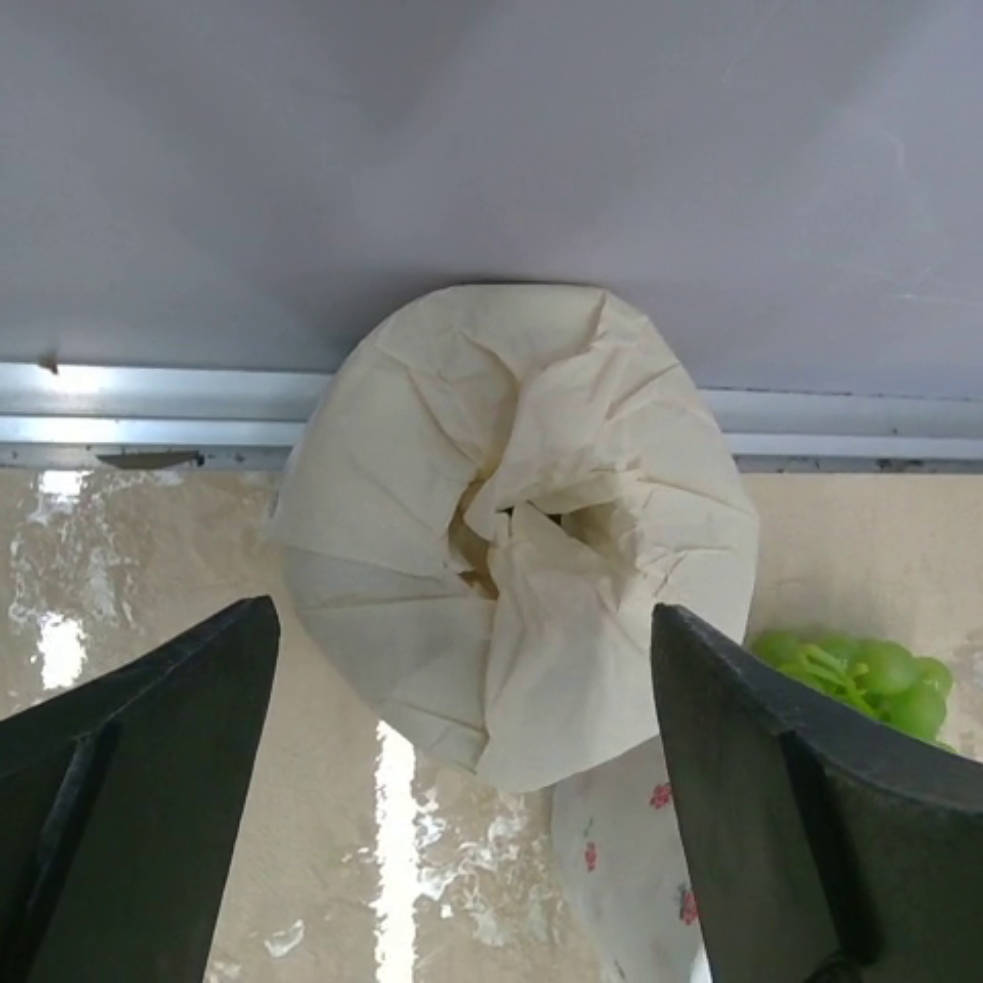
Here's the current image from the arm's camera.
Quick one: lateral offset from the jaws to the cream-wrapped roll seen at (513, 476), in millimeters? Right: 10 mm.
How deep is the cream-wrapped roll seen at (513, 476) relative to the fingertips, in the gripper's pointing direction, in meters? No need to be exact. About 0.04 m.
